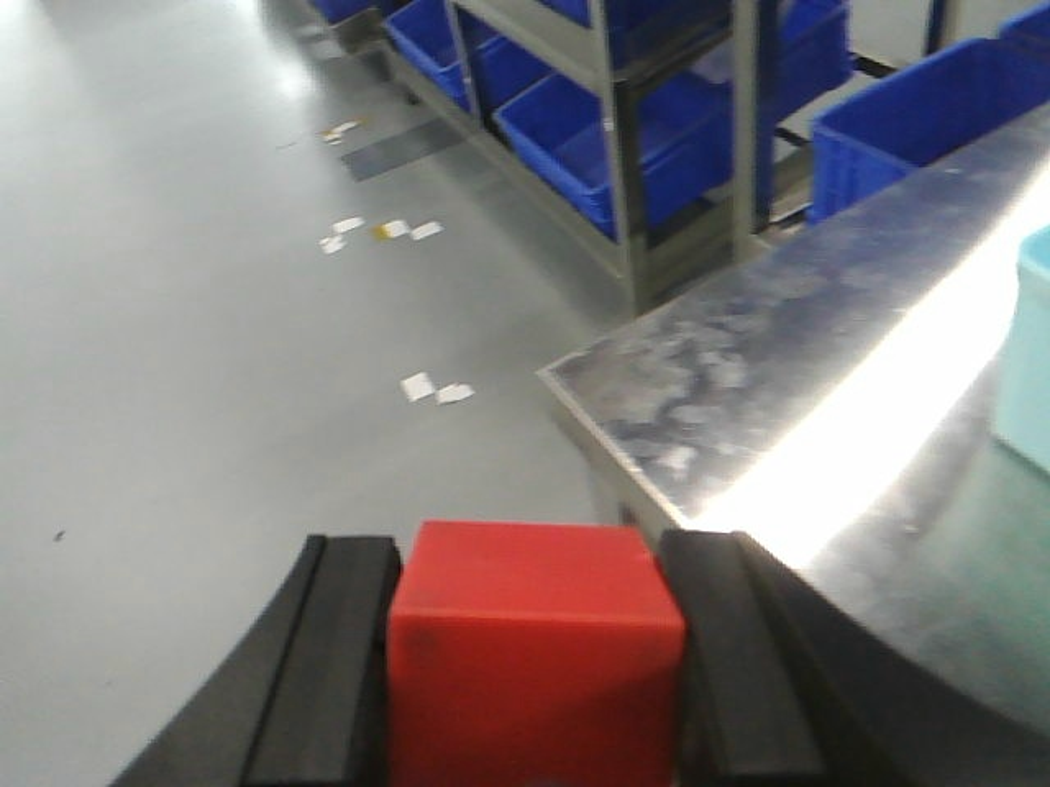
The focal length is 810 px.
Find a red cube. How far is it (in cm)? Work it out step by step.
Pixel: (537, 638)
Edge pixels: (389, 654), (683, 654)
Apparent size = 683 - 389 = 294 px
Actual size ~ 3.3 cm
Depth = focal length * actual size / apparent size = 810 * 3.3 / 294 = 9.1 cm
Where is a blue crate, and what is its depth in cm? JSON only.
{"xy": [939, 105], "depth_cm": 124.3}
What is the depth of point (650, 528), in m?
0.402
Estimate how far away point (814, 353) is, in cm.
41.8
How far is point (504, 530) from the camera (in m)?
0.117
